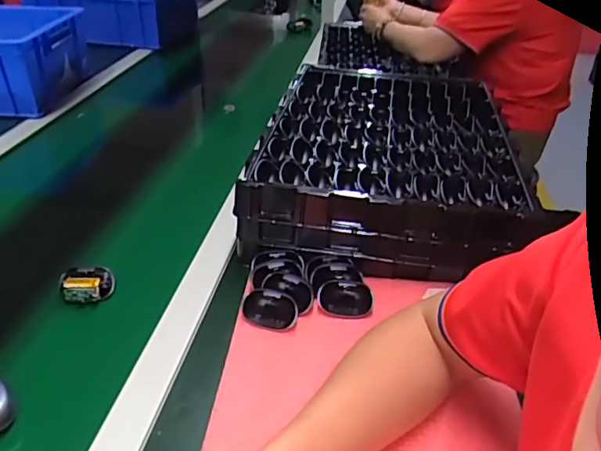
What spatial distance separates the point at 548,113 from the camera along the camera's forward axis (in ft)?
4.373

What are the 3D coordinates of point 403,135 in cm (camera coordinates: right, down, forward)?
(15.1, -13.3, 78.3)

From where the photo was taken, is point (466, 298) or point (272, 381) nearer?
point (466, 298)

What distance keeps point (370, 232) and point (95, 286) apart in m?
0.309

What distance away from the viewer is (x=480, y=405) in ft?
1.626

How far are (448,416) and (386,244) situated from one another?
0.659ft

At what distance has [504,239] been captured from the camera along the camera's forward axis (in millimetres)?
580

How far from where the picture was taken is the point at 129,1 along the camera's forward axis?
1522 millimetres

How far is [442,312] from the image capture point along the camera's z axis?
42.6cm

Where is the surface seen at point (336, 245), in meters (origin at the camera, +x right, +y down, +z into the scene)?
(0.041, 0.023, 0.619)

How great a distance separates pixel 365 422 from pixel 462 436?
0.356 feet

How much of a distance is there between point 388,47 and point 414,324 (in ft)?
3.383

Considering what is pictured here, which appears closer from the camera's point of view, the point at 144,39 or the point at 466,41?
the point at 466,41

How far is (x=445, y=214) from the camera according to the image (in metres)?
0.580

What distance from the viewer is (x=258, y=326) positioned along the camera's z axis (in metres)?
0.546

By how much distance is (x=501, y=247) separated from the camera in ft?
1.915

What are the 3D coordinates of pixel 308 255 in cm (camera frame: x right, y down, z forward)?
(1.0, 3.5, 62.5)

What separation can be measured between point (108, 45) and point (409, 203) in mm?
1276

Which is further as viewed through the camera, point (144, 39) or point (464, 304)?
point (144, 39)

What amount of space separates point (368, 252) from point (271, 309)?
0.132 metres

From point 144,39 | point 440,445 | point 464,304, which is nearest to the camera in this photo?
point 464,304

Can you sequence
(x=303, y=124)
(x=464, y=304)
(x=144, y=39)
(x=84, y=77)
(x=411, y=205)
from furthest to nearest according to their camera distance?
(x=144, y=39) → (x=84, y=77) → (x=303, y=124) → (x=411, y=205) → (x=464, y=304)

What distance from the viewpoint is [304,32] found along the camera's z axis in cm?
207.2
